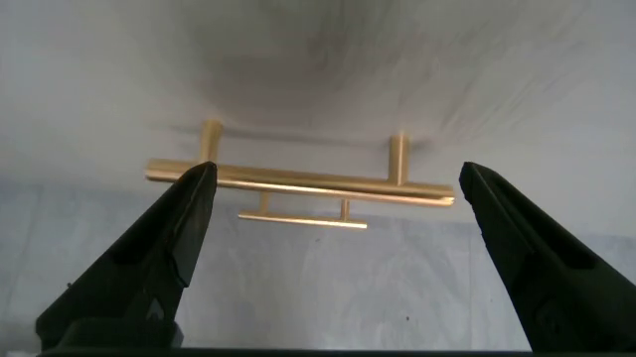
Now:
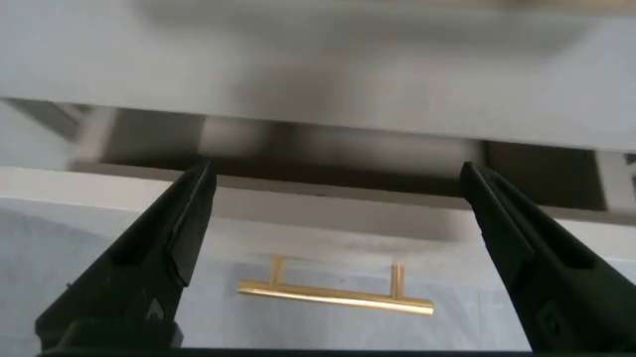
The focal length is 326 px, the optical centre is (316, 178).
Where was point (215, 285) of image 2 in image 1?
hidden
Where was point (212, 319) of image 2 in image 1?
hidden
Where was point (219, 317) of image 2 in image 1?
hidden
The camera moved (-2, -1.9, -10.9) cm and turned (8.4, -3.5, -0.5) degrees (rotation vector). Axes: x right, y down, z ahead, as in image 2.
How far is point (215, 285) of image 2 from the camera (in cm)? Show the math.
In image 1: hidden, so can't triangulate
Depth by eye ~ 62.6 cm
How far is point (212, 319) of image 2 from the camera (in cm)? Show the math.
In image 1: hidden, so can't triangulate
Depth by eye ~ 61.0 cm
